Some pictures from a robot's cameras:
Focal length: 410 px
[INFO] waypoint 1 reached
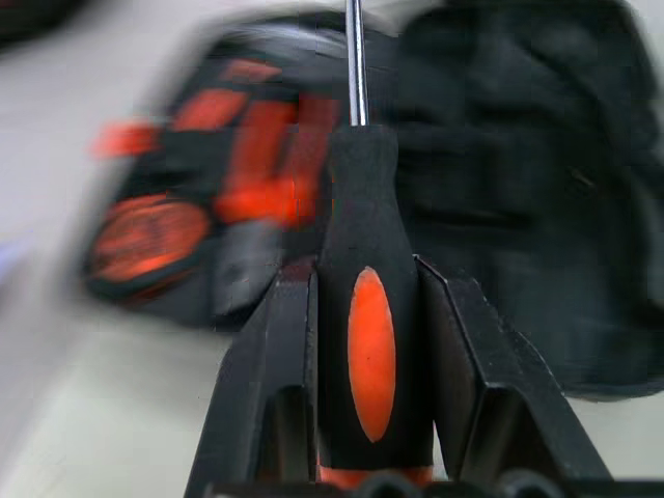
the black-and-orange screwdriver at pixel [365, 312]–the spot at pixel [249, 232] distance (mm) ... 137
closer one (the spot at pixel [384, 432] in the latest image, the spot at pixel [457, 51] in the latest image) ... spot at pixel [384, 432] in the latest image
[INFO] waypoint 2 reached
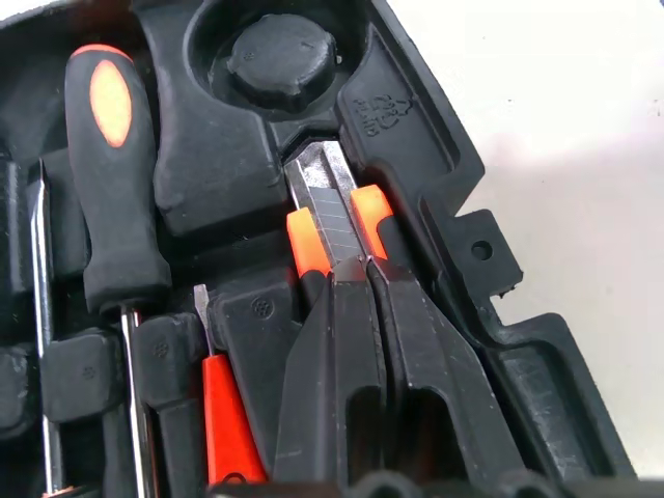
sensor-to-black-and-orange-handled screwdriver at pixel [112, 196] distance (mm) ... 110
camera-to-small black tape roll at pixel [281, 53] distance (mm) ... 130
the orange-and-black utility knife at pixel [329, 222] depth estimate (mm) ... 109
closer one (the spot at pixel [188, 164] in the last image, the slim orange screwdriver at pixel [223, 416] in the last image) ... slim orange screwdriver at pixel [223, 416] in the last image
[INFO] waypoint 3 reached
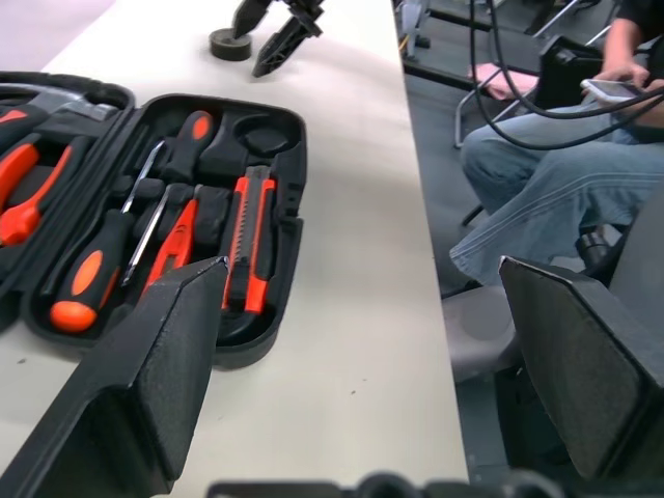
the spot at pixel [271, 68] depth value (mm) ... 435
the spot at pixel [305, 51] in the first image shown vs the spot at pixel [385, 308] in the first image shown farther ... spot at pixel [305, 51] in the first image shown
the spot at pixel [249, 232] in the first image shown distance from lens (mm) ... 202
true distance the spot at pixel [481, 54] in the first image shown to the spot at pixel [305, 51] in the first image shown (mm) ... 110
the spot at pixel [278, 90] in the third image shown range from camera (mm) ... 420
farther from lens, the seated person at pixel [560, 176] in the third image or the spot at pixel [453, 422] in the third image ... seated person at pixel [560, 176] in the third image
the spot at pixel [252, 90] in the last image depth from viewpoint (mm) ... 410
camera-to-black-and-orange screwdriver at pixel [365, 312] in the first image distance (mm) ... 75
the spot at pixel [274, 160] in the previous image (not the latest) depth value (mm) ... 114
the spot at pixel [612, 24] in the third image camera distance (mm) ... 951
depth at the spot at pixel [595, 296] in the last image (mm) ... 72
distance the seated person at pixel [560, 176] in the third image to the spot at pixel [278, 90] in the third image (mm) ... 620
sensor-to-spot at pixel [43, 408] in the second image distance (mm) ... 96
